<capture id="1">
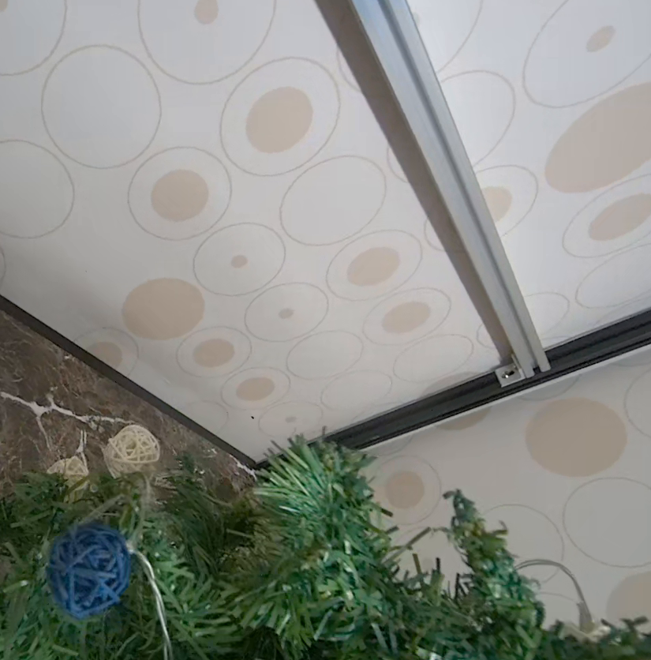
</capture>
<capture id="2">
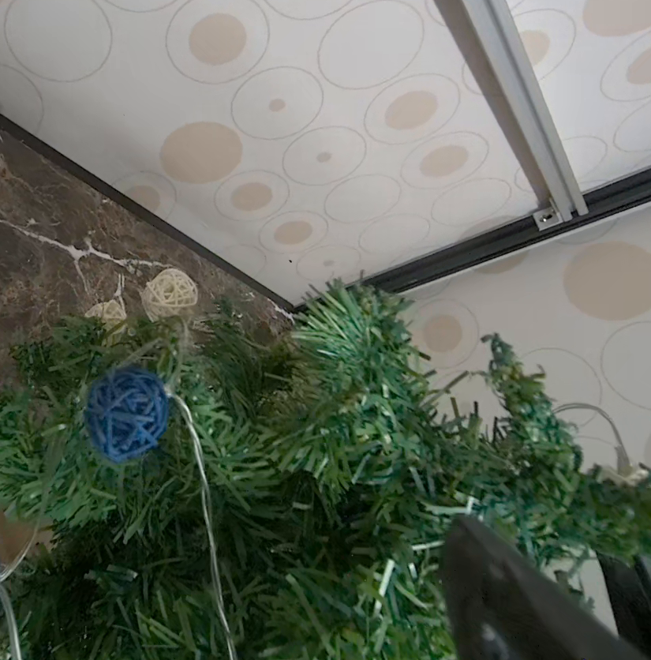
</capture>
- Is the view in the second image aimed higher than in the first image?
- no
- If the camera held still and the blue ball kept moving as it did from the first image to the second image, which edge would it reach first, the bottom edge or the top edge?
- the top edge
